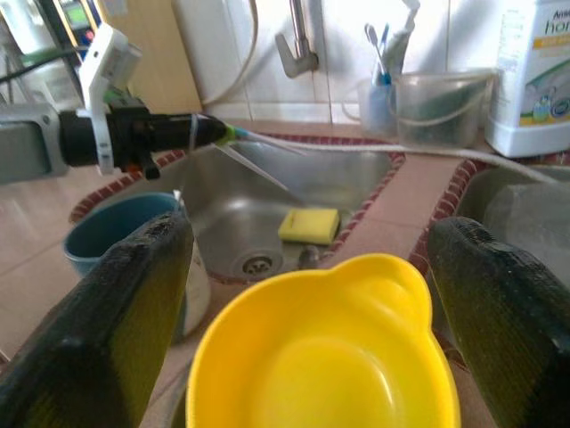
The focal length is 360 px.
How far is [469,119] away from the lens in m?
0.429

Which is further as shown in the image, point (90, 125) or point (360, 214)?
point (360, 214)

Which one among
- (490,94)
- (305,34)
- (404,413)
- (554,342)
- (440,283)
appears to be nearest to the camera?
(554,342)

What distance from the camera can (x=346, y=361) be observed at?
0.612 feet

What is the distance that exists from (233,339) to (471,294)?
4.95 inches

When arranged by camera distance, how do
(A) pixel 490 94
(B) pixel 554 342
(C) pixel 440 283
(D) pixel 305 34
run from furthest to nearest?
(D) pixel 305 34 > (A) pixel 490 94 > (C) pixel 440 283 > (B) pixel 554 342

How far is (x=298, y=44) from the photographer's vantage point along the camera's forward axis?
57.7 centimetres

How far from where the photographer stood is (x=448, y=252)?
88 mm

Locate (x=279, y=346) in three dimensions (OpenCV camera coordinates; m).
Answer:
(-0.004, 0.073, 0.188)

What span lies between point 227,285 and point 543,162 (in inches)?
15.20

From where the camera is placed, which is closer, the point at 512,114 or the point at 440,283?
the point at 440,283

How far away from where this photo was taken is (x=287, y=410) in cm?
17.1

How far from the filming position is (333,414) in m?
0.172

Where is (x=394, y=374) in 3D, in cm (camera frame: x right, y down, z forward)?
(5.4, 8.2, 17.5)

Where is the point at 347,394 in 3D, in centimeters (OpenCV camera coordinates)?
(3.1, 9.3, 17.7)

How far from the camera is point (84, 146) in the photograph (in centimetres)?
27.7

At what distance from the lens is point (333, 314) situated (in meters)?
0.192

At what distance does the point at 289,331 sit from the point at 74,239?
159 millimetres

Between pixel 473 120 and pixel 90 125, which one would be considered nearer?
pixel 90 125

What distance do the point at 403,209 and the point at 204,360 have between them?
0.277 m

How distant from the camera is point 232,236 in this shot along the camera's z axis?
68.4cm

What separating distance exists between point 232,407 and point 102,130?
0.223 meters

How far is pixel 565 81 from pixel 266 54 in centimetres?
46.0
